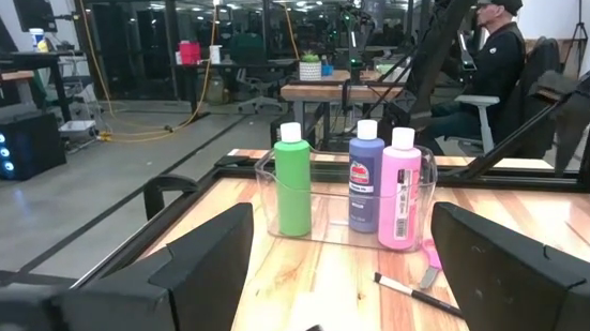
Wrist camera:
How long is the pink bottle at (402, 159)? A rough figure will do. Roughly 0.17 metres at its longest.
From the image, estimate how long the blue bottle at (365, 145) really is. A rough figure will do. 0.16 metres end to end.
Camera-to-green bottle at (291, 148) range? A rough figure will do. The camera is 0.47 metres from the green bottle at (291, 148).
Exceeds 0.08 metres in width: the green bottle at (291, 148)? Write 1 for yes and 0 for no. 0
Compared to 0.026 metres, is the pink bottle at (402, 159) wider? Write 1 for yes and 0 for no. 1
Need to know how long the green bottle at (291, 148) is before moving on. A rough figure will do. My estimate is 0.17 metres.
